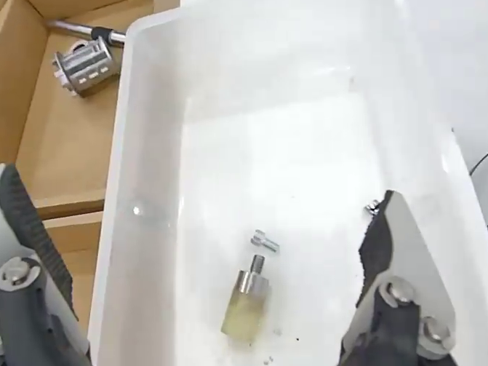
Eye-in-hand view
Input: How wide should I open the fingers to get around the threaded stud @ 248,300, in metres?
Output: Best guess: 0.025 metres.
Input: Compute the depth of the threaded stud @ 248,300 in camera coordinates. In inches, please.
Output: Roughly 9.6 inches.
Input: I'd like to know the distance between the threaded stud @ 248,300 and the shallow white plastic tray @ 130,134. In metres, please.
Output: I get 0.146 metres.
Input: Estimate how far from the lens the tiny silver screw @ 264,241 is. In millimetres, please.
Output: I'd estimate 273 millimetres.
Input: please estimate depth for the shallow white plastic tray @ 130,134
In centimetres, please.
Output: 25.7 centimetres from the camera.
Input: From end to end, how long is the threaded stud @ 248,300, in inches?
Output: It's about 2.5 inches long.
